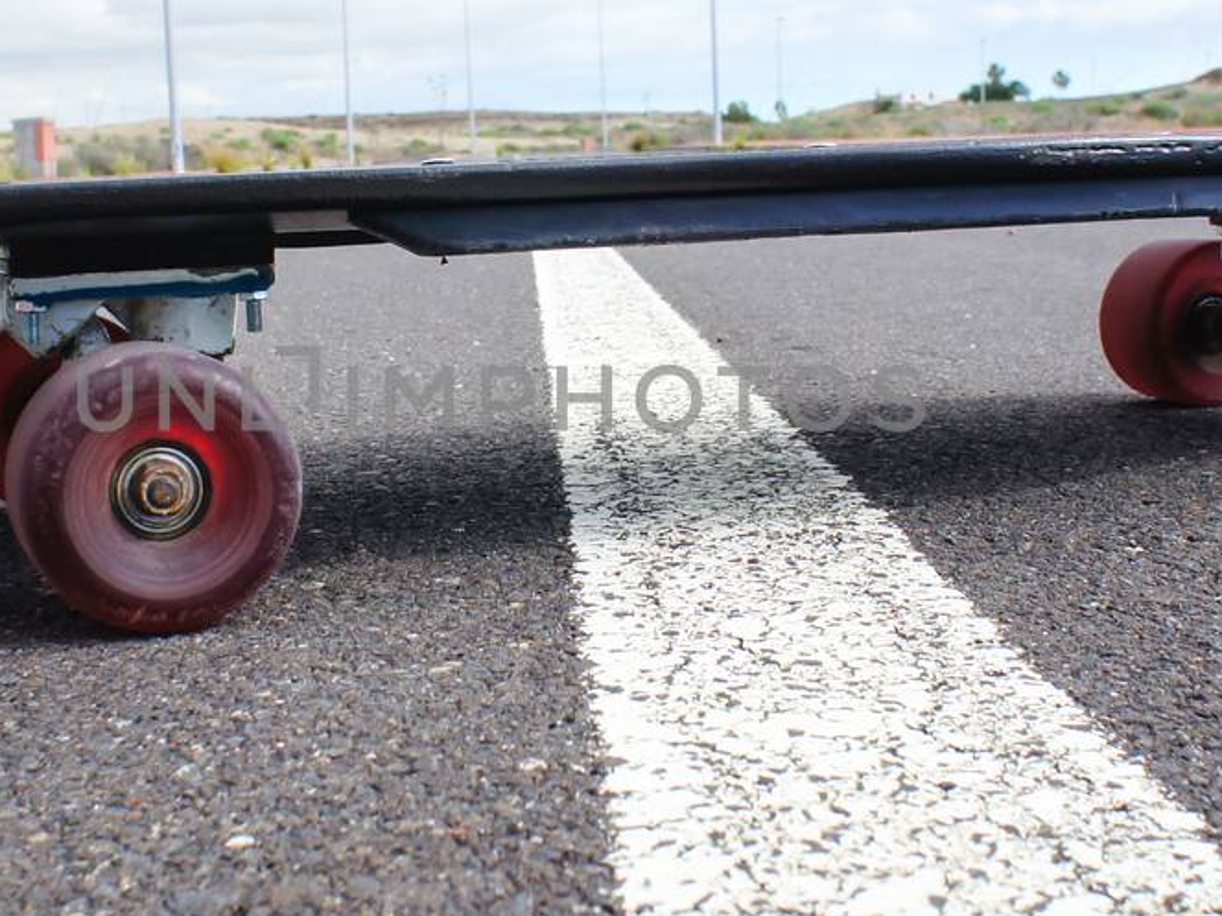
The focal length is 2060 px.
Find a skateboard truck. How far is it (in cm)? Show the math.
Pixel: (129, 305)
Edge pixels: (2, 308), (266, 305)
Size in the image = √((266 - 2)² + (308 - 305)²) = 264 px
Real size ≈ 7.4 cm
Depth = focal length · real size / size in the image = 2060 · 7.4 / 264 = 57.7 cm
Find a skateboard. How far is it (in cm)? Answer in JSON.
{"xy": [209, 246], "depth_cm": 58.3}
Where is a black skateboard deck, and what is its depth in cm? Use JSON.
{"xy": [458, 194], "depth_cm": 57.4}
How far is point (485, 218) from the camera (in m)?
0.588
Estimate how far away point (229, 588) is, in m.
0.530
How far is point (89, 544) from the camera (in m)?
0.520
